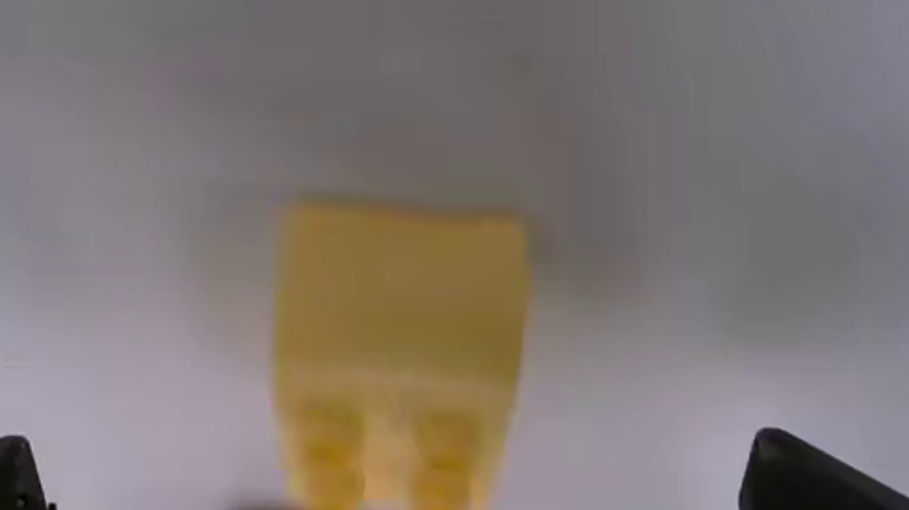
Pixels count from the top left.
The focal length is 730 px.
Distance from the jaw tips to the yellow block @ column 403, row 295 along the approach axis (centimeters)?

About 0.8 cm.

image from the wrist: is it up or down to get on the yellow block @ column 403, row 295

Up.

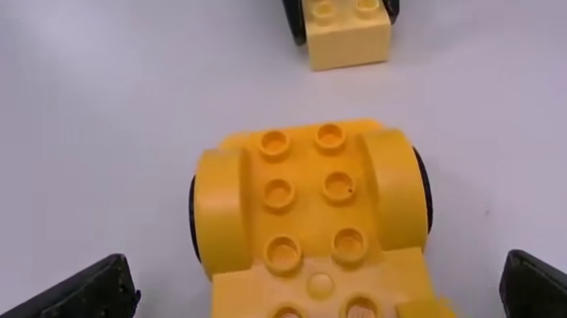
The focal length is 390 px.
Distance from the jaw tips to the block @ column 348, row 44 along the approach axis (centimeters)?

About 7.9 cm.

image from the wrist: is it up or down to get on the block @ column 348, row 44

Up.

